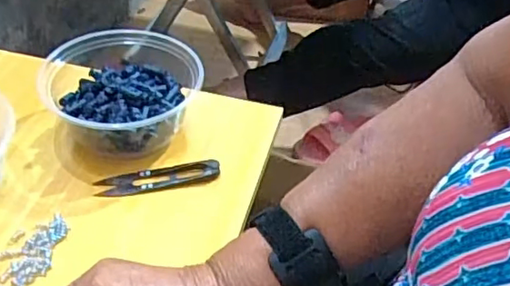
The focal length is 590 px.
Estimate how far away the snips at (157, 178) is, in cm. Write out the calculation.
Edges: (99, 189), (220, 169)
Physical span ≈ 10.3 cm
Span in pixels = √((220 - 99)² + (189 - 169)²) = 123 px
Distance from the camera = focal length · physical span / span in pixels = 590 · 10.3 / 123 = 49.4 cm
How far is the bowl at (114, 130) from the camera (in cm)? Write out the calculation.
Edges: (38, 85), (203, 85)
Physical span ≈ 14.5 cm
Span in pixels = 203 - 38 = 165 px
Distance from the camera = focal length · physical span / span in pixels = 590 · 14.5 / 165 = 51.8 cm
